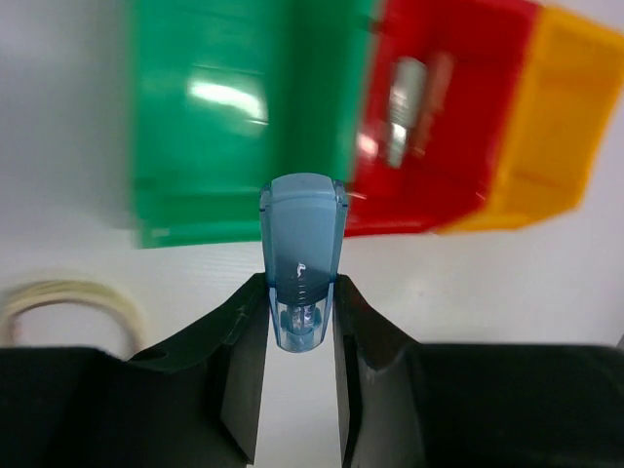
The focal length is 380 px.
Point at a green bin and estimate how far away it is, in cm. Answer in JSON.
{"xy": [195, 146], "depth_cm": 25.0}
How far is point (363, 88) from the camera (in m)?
0.211
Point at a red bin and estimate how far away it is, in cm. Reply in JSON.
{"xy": [458, 117], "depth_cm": 29.3}
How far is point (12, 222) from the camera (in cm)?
22.9
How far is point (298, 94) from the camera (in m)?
0.251
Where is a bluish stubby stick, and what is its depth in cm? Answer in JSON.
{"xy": [303, 229], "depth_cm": 11.7}
